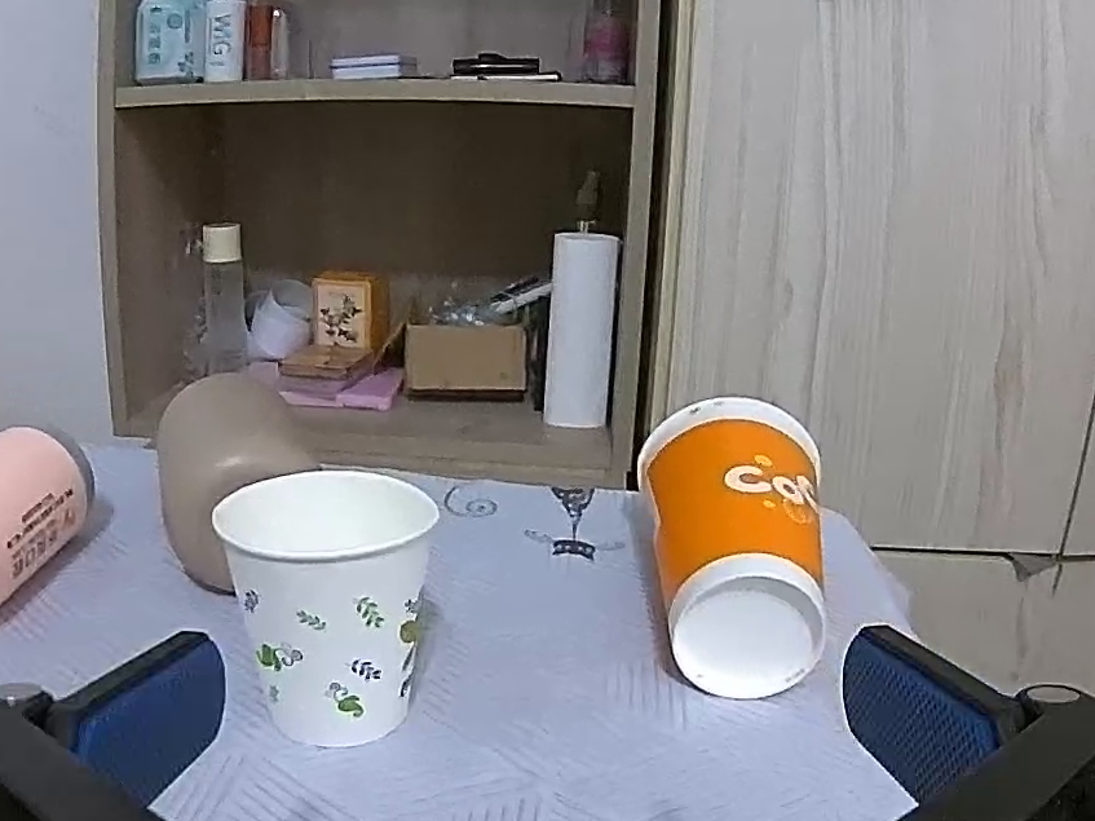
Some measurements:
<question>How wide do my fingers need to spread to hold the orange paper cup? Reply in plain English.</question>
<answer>About 7.0 cm.</answer>
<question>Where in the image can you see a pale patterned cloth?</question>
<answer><544, 806></answer>
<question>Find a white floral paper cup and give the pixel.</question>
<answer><334, 605></answer>
